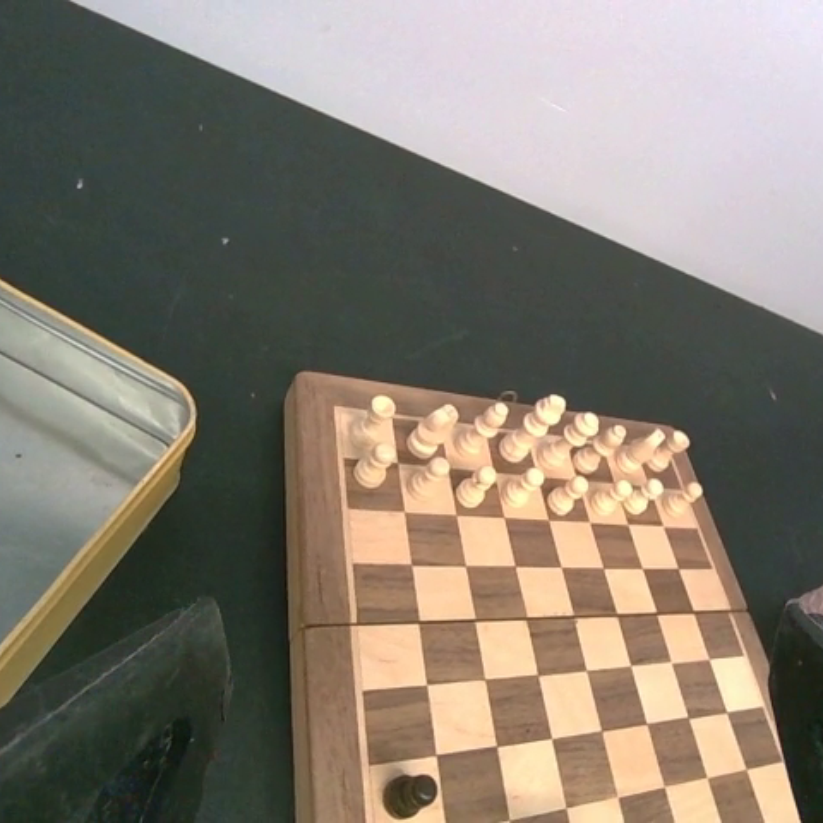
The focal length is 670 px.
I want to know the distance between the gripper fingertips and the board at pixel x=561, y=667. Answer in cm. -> roughly 26.7 cm
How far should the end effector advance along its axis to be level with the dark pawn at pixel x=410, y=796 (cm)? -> roughly 9.5 cm
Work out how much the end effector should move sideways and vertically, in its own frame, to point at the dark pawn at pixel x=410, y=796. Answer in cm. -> left: 3.5 cm, down: 17.0 cm
